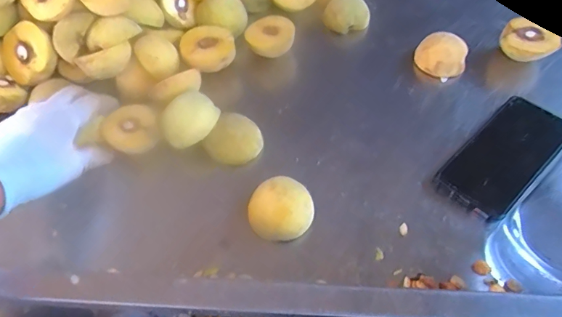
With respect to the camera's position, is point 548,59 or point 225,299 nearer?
point 225,299

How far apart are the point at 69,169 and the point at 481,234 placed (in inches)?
16.47

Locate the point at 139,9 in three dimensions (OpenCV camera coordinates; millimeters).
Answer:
(-175, -184, 541)

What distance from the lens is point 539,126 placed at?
48.8 cm

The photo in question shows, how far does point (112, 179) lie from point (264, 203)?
0.184 m

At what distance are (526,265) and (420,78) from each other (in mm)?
271

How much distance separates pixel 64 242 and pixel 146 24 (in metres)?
0.282

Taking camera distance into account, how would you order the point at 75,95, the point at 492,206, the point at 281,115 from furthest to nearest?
1. the point at 281,115
2. the point at 75,95
3. the point at 492,206

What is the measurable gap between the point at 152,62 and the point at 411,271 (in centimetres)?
38.0

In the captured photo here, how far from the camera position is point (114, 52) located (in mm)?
520

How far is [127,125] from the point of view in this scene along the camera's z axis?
0.487m

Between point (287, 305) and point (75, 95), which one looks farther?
point (75, 95)

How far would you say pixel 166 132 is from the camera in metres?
0.479

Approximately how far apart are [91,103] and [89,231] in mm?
142

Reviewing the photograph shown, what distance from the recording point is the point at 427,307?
348 mm

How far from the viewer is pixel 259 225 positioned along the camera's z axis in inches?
16.65

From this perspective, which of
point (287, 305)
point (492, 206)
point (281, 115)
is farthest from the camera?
point (281, 115)

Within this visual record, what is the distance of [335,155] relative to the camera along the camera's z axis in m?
0.508

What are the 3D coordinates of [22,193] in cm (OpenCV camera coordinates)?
(-23.5, 3.1, 39.7)

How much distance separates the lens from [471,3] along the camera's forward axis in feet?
2.126

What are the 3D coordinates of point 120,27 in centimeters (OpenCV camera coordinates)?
(-19.3, -15.8, 52.5)

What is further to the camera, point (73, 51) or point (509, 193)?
point (73, 51)

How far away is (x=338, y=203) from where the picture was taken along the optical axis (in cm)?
46.6
